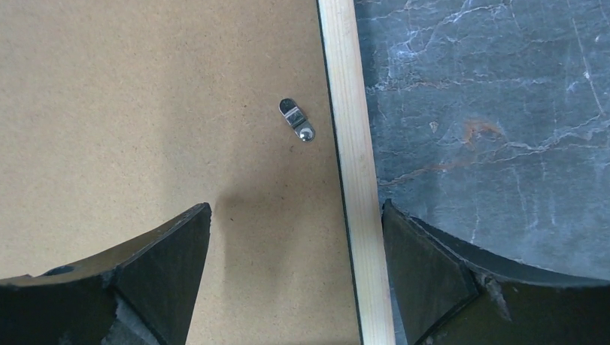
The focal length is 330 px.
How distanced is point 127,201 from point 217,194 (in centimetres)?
5.0

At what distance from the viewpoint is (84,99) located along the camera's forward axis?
16.9cm

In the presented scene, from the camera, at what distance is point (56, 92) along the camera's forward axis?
0.17m

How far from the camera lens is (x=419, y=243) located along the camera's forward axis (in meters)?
0.10

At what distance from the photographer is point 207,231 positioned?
0.466ft

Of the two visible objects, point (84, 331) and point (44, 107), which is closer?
point (84, 331)

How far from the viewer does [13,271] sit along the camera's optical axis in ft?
0.59

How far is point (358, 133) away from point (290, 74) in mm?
46

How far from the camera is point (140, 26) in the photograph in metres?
0.16

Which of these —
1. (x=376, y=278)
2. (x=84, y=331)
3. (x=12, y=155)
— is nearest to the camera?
(x=84, y=331)

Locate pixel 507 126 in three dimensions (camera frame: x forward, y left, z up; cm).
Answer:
(15.8, -9.8, 2.2)

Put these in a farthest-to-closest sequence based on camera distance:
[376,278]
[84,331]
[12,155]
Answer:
[12,155], [376,278], [84,331]

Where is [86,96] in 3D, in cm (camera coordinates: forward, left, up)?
(16.8, 11.6, 4.0)

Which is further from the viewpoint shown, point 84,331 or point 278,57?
point 278,57

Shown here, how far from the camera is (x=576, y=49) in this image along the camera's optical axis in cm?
15.3

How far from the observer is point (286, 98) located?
16.1 centimetres

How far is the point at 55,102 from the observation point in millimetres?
170

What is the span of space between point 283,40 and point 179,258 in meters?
0.11

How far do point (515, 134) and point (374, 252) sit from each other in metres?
0.09

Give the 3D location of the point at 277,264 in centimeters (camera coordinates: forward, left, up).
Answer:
(16.9, 1.4, -4.8)

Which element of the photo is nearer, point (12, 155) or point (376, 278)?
point (376, 278)

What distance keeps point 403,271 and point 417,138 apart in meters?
0.07

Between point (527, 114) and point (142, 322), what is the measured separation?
179 millimetres
